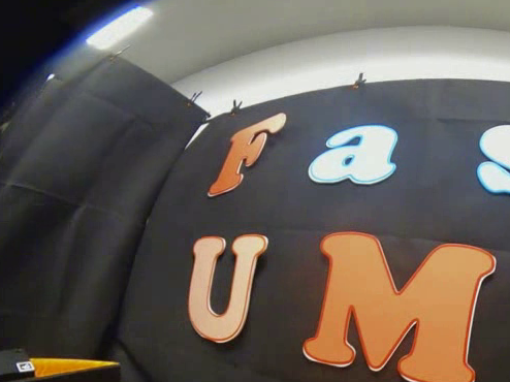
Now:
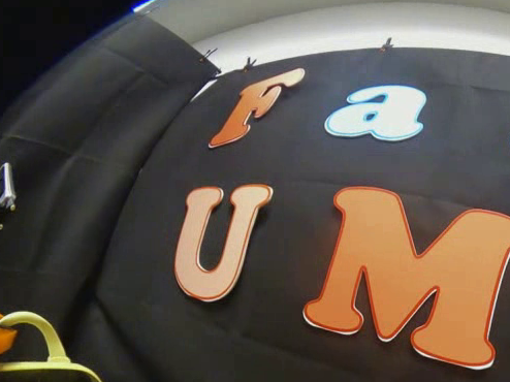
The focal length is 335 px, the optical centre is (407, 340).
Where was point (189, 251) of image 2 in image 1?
[200, 297]
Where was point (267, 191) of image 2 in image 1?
[263, 240]
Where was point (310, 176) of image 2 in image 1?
[299, 223]
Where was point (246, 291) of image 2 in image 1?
[252, 332]
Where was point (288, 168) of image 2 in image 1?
[279, 216]
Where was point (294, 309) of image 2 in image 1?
[295, 346]
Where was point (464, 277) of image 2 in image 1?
[440, 308]
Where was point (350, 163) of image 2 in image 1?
[333, 208]
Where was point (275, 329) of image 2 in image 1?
[280, 365]
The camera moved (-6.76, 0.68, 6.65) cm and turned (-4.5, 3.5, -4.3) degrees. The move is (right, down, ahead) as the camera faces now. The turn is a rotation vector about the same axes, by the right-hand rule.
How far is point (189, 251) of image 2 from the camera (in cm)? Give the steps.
Match in image 1: (200, 297)
Lens distortion: too large to triangulate
Depth by eye ≈ 66.6 cm
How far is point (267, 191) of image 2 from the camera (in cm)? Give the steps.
Match in image 1: (263, 240)
Lens distortion: too large to triangulate
Depth by eye ≈ 62.3 cm
